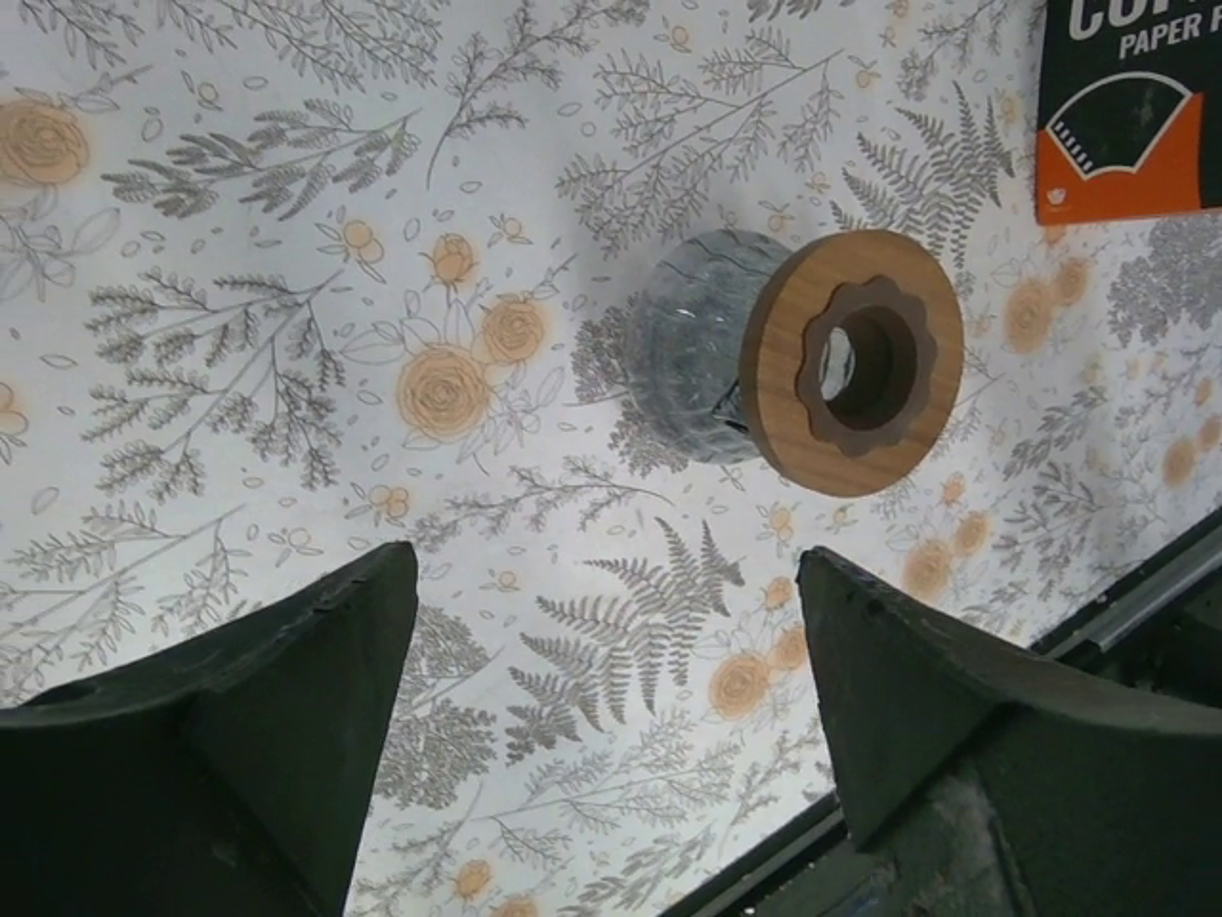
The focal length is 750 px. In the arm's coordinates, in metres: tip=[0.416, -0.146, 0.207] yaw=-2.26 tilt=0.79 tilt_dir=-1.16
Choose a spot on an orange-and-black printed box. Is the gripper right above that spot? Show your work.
Orange-and-black printed box: at (1131, 71)
Going straight down, the gripper lands at: (420, 436)
Offset right in the picture ≈ 0.355 m
Offset up in the picture ≈ 0.185 m
Picture right, in the arm's axes = (cos(yaw), sin(yaw)) = (cos(-2.26), sin(-2.26)) = (-0.636, -0.772)
Picture up, in the arm's axes = (-sin(yaw), cos(yaw)) = (0.772, -0.636)
Move = offset right · picture right + offset up · picture up = 0.355 · (-0.636, -0.772) + 0.185 · (0.772, -0.636) = (-0.083, -0.392) m
Goal = tip + move = (0.416, -0.146) + (-0.083, -0.392) = (0.333, -0.538) m
Distance to move = √((-0.083)² + (-0.392)²) = 0.401 m
Lined up (within 0.02 m)? 0.401 ≥ 0.02, so no
